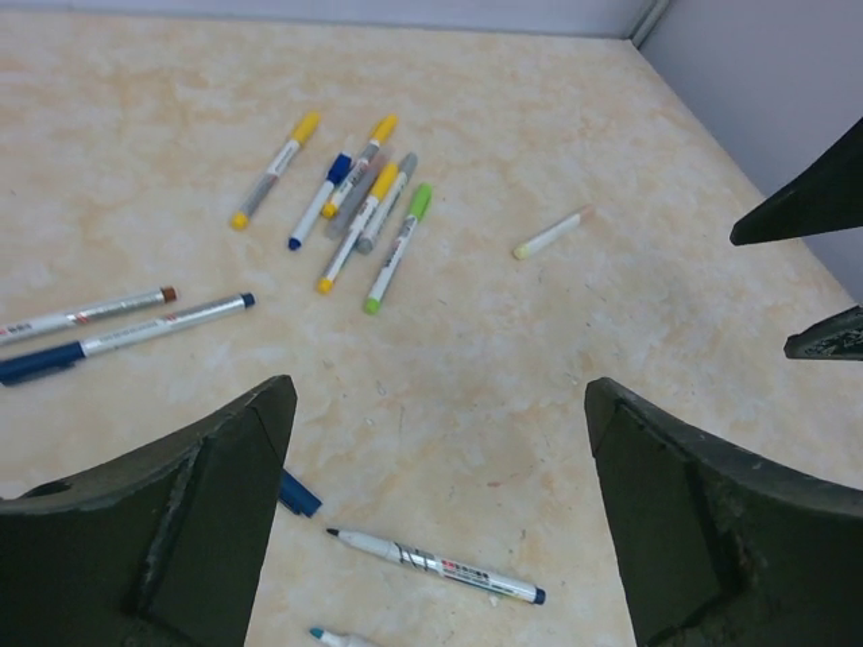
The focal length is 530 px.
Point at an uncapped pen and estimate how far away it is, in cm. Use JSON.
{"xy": [434, 564], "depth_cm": 30.0}
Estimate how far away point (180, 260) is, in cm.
35.0
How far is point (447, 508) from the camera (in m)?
0.328
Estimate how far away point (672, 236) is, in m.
0.562
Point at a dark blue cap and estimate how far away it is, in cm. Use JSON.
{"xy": [300, 495], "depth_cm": 29.2}
